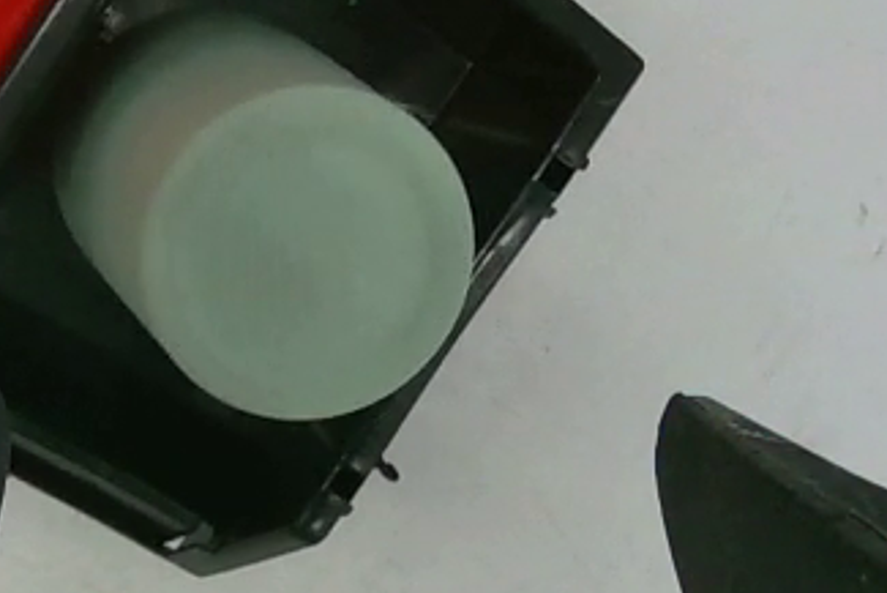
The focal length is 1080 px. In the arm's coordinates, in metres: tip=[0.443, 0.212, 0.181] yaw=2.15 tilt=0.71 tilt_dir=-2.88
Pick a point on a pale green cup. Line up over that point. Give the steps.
Pale green cup: at (274, 214)
Going straight down, the gripper lands at: (270, 336)
Error right in the picture ≈ 0.001 m
Error up in the picture ≈ 0.022 m
Picture right, in the arm's axes = (cos(yaw), sin(yaw)) = (cos(2.15), sin(2.15)) = (-0.547, 0.837)
Picture up, in the arm's axes = (-sin(yaw), cos(yaw)) = (-0.837, -0.547)
Move = error right · picture right + error up · picture up = 0.001 · (-0.547, 0.837) + 0.022 · (-0.837, -0.547) = (-0.019, -0.011) m
Goal = tip + move = (0.443, 0.212) + (-0.019, -0.011) = (0.424, 0.201) m
Length of the move = √((-0.019)² + (-0.011)²) = 0.022 m
Lined up already (within 0.02 m)? 0.022 ≥ 0.02, so no
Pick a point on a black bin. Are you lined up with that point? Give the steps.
Black bin: at (533, 34)
Going straight down, the gripper lands at: (270, 336)
Error right in the picture ≈ 0.076 m
Error up in the picture ≈ 0.053 m
Picture right, in the arm's axes = (cos(yaw), sin(yaw)) = (cos(2.15), sin(2.15)) = (-0.547, 0.837)
Picture up, in the arm's axes = (-sin(yaw), cos(yaw)) = (-0.837, -0.547)
Move = error right · picture right + error up · picture up = 0.076 · (-0.547, 0.837) + 0.053 · (-0.837, -0.547) = (-0.086, 0.035) m
Goal = tip + move = (0.443, 0.212) + (-0.086, 0.035) = (0.357, 0.247) m
Length of the move = √((-0.086)² + 0.035²) = 0.093 m
Lined up (within 0.02 m)? 0.093 ≥ 0.02, so no
